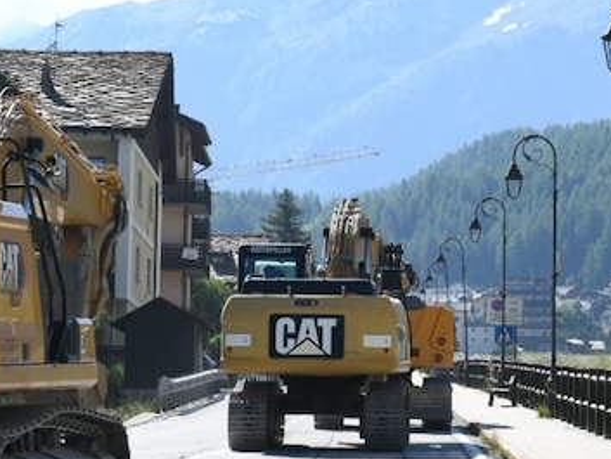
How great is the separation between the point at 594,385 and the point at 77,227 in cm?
1976

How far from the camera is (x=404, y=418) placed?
3207cm

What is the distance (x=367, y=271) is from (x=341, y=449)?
6.21 metres

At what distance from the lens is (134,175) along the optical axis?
77.8 meters

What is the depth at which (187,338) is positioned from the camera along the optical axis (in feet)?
241

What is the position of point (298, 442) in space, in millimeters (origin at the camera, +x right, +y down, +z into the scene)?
(-116, 3574, 35477)

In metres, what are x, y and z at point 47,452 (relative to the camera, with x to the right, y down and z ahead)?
(-2.05, 1.78, 16.87)

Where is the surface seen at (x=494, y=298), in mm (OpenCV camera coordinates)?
(6238, 2290, 69775)

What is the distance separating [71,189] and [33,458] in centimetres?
309

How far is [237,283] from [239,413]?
16.1ft

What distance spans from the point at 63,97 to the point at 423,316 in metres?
35.8

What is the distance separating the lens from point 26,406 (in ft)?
54.7

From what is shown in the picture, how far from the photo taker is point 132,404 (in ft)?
176

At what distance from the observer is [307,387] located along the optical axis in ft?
110

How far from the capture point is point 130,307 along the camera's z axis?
7905cm

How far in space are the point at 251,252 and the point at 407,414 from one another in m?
6.79

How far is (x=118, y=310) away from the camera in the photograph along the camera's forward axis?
76.6 metres

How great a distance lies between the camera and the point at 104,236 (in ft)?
63.1
